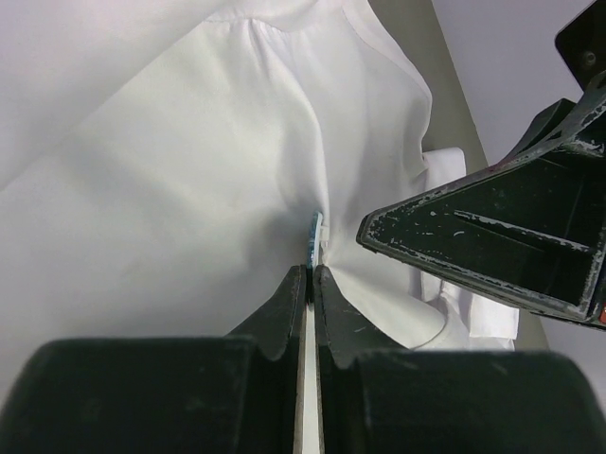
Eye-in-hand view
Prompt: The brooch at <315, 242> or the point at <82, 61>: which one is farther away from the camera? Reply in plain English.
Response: Of the brooch at <315, 242> and the point at <82, 61>, the one sitting further away is the brooch at <315, 242>.

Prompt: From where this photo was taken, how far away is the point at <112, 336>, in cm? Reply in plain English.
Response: Looking through the camera, the point at <112, 336> is about 10.6 cm away.

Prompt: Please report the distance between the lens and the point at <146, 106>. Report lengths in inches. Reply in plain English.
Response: From the viewpoint of this photo, the point at <146, 106> is 4.8 in away.

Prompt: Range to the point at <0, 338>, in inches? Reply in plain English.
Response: The point at <0, 338> has a depth from the camera of 3.5 in.

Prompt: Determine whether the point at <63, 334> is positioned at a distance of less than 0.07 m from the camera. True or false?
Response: False.

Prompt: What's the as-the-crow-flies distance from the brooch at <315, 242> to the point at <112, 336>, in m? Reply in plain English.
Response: The vector from the brooch at <315, 242> to the point at <112, 336> has a length of 0.081 m.

